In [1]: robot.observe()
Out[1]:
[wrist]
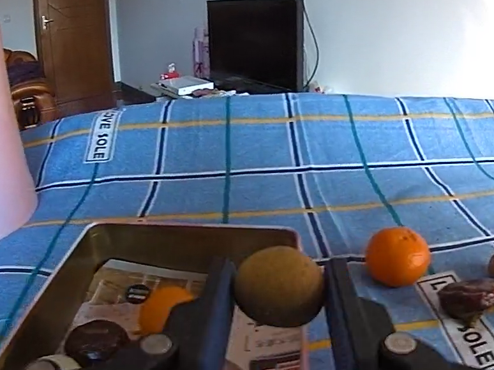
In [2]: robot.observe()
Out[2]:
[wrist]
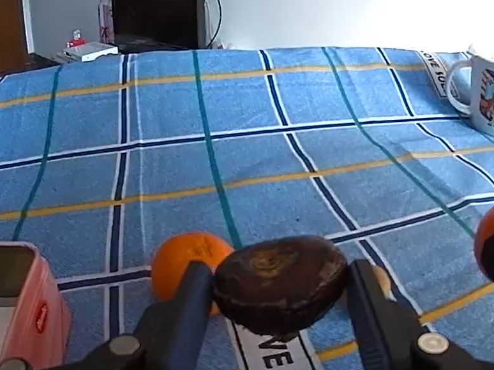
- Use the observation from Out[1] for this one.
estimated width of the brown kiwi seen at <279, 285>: 1 in
